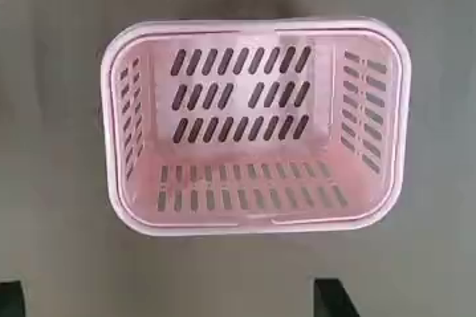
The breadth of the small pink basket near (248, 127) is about 194 millimeters.
